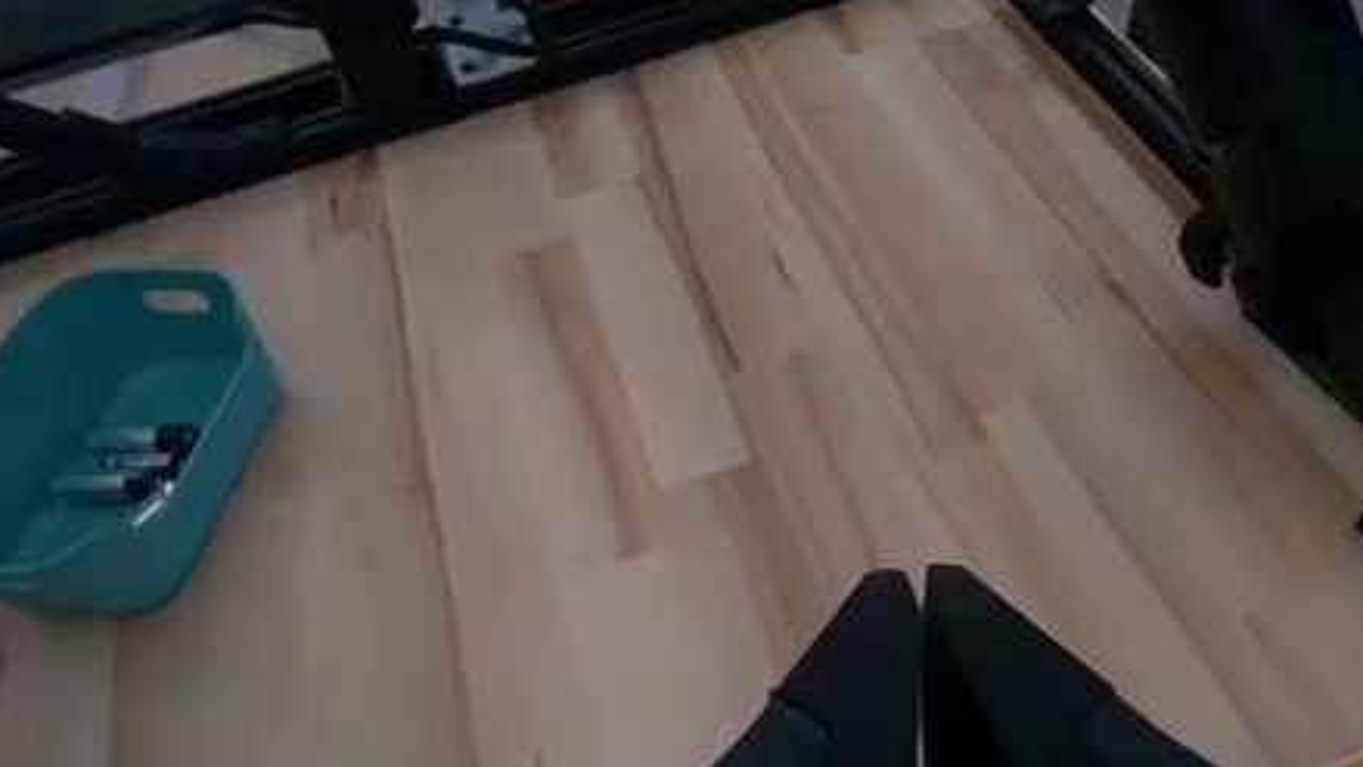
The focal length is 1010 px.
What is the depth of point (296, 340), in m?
0.502
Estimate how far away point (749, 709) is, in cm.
36.5
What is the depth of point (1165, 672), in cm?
35.7
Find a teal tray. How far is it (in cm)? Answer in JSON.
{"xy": [128, 352], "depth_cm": 48.2}
